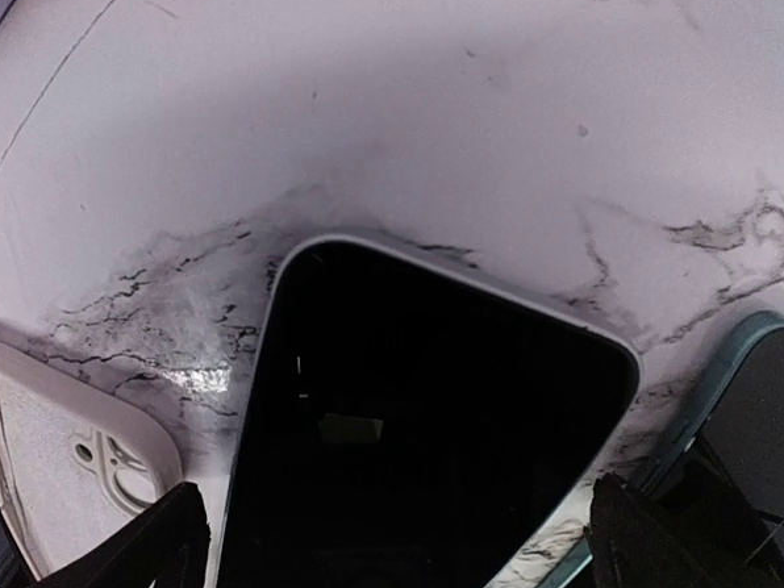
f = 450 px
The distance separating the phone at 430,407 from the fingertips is 2.8 cm.
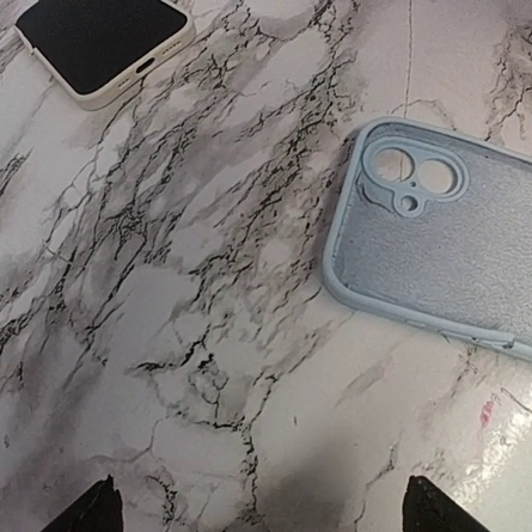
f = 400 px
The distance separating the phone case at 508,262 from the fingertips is 11.9 cm.
